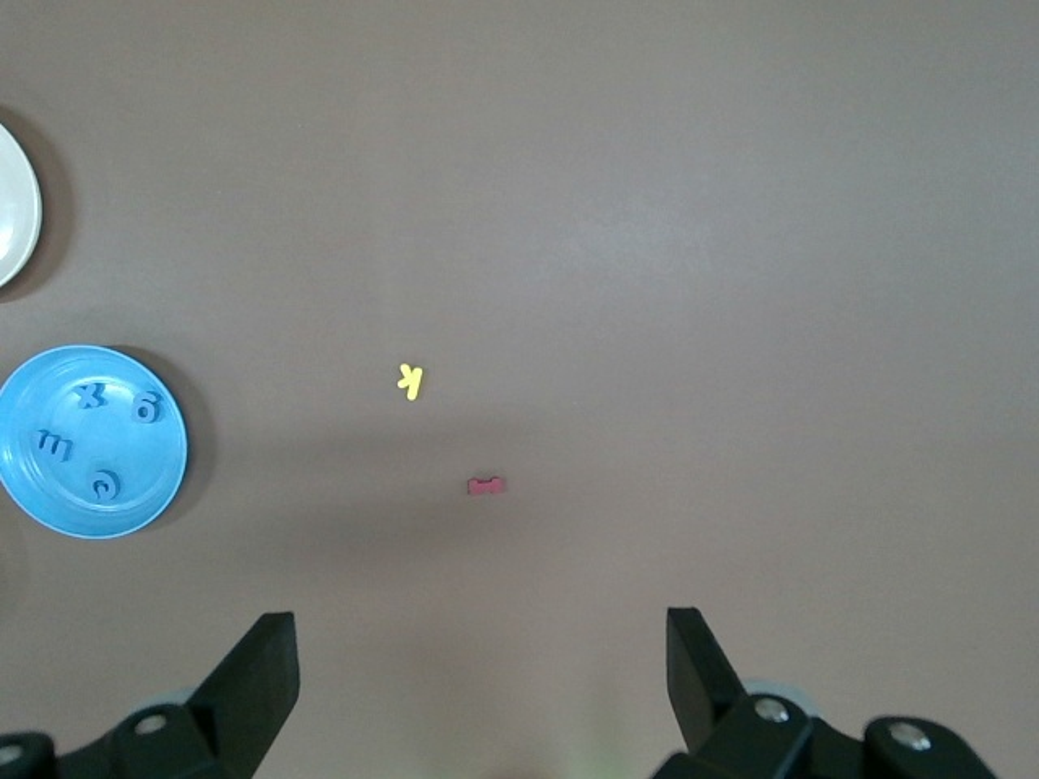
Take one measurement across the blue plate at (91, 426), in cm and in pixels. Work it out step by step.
True span ≈ 19.6 cm
Edges: (94, 346), (94, 537)
Span in the image = 537 - 346 = 191 px
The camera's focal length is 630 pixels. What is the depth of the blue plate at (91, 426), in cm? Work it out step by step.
Depth = focal length · true span / span in the image = 630 · 19.6 / 191 = 64.6 cm
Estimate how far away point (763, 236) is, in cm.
61.9
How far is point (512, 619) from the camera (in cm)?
67.0
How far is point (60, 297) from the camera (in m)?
0.634
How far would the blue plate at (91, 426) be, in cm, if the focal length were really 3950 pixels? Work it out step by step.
Depth = focal length · true span / span in the image = 3950 · 19.6 / 191 = 405.3 cm
